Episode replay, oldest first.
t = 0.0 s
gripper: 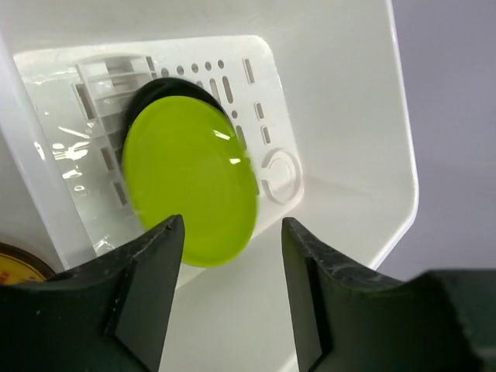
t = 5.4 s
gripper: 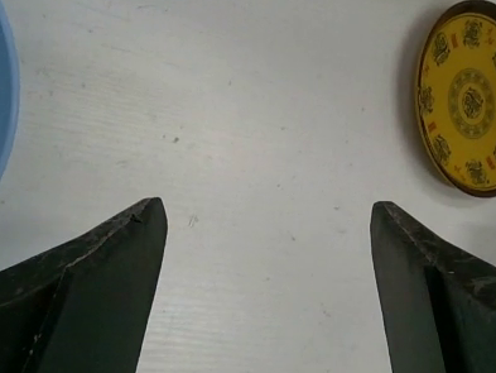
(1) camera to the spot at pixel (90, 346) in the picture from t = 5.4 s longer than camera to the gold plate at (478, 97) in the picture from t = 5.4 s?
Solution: no
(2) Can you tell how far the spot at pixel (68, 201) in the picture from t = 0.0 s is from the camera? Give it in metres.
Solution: Maybe 0.111 m.
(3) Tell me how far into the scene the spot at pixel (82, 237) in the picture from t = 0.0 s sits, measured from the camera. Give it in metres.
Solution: It's about 0.114 m away.
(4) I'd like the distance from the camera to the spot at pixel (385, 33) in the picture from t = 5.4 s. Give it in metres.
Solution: Looks like 0.335 m.
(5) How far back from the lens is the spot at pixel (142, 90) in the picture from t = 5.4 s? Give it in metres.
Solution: Roughly 0.261 m from the viewpoint.
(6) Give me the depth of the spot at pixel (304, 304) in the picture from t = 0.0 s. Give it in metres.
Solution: About 0.095 m.
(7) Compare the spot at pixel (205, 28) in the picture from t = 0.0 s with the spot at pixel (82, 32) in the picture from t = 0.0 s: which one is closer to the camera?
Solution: It looks like the spot at pixel (82, 32) in the picture from t = 0.0 s is nearer.
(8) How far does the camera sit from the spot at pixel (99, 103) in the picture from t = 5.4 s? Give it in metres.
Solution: 0.252 m, roughly.
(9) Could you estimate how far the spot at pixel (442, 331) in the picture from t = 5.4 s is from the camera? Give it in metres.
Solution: 0.080 m from the camera.
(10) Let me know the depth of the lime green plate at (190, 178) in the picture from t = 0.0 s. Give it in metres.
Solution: The camera is 0.272 m from the lime green plate at (190, 178) in the picture from t = 0.0 s.
